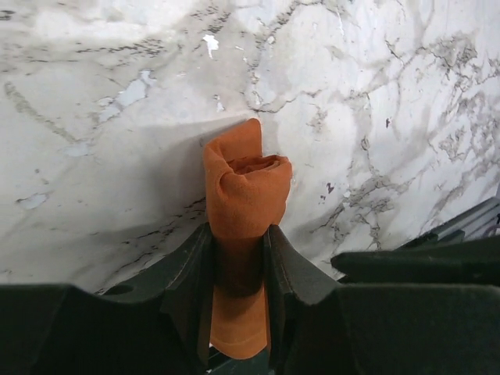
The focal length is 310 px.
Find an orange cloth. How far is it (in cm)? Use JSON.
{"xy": [247, 183], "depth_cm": 11.4}
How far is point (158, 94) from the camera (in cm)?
12.7
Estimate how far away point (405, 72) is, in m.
0.24
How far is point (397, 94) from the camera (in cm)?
24.4
